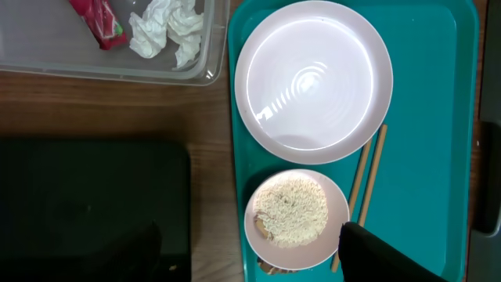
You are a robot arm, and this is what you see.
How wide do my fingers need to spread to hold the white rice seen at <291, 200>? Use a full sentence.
The white rice seen at <291, 200> has a width of 8.3 cm.
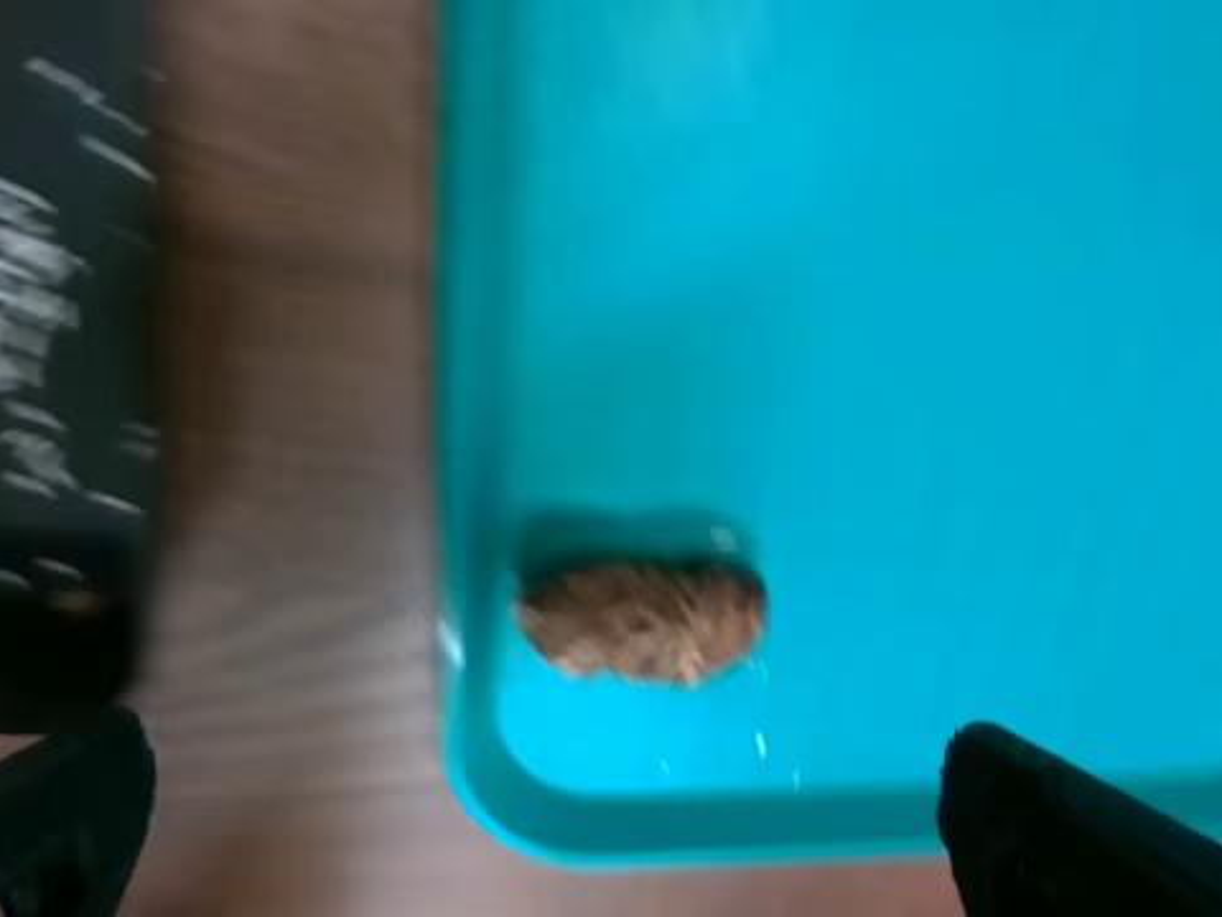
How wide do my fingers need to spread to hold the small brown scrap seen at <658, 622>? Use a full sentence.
The small brown scrap seen at <658, 622> has a width of 2.9 cm.
